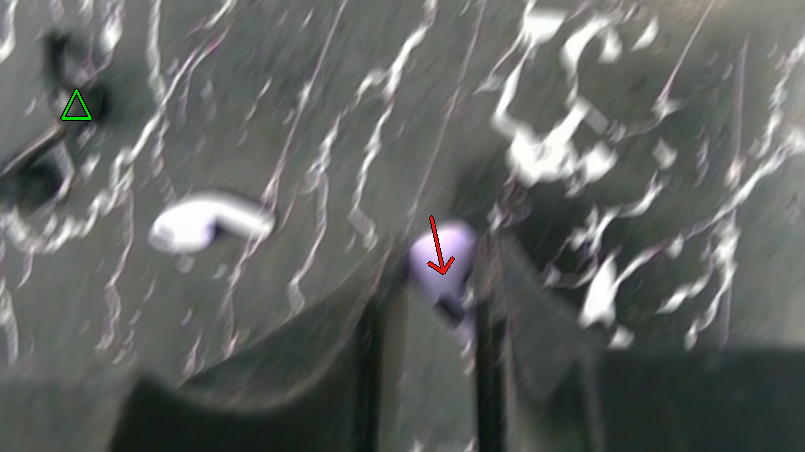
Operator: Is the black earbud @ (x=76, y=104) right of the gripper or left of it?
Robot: left
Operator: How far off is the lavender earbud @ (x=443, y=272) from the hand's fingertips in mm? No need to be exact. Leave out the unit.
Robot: 7
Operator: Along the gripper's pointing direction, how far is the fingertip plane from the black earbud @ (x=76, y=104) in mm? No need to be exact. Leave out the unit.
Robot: 62
